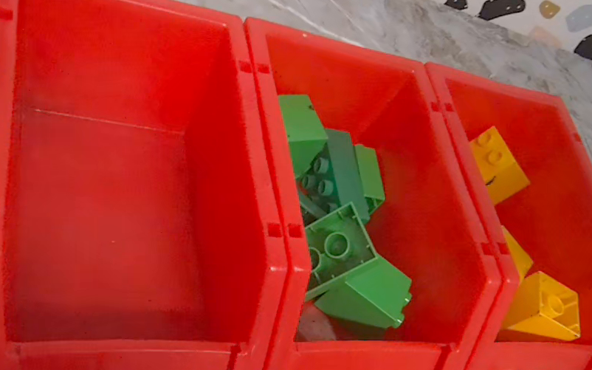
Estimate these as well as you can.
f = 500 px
* **the point at (390, 323) z-depth:** 0.283 m
* **which nearer the point at (428, 337) vs the point at (141, 360):** the point at (141, 360)
* **estimated depth of the point at (350, 188):** 0.320 m
* **distance from camera to the point at (405, 177):** 0.324 m
* **the point at (584, 82) distance to camera:** 0.646 m
